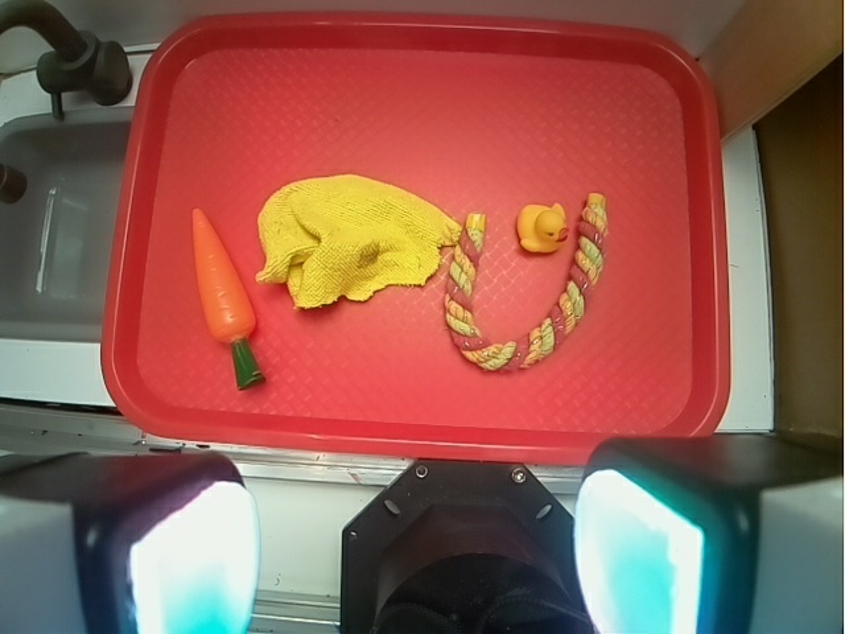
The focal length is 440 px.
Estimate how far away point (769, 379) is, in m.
0.276
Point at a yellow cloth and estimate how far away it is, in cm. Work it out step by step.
Location: (347, 234)
Endpoints: (349, 174), (363, 300)
Size in pixels = √((363 - 349)² + (300 - 174)²) = 127 px
True size ≈ 8.3 cm
Distance from the camera = focal length · true size / size in pixels = 440 · 8.3 / 127 = 28.8 cm
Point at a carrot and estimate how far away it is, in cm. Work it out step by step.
Location: (230, 317)
Endpoints: (202, 305), (244, 289)
Size in pixels = √((244 - 202)² + (305 - 289)²) = 45 px
True size ≈ 2.8 cm
Distance from the camera = focal length · true size / size in pixels = 440 · 2.8 / 45 = 27.4 cm
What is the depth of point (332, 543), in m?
0.271
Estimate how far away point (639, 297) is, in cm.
27.5
